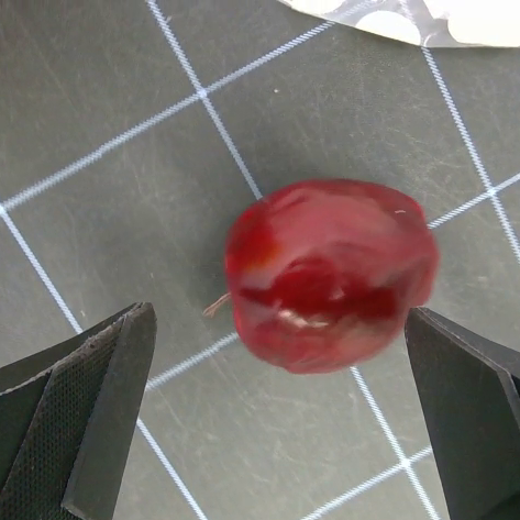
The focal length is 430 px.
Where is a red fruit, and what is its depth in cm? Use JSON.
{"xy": [328, 276], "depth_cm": 15.1}
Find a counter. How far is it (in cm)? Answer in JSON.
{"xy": [70, 132], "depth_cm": 19.9}
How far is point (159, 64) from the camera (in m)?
0.20
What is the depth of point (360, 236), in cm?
15.8
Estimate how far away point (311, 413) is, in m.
0.23
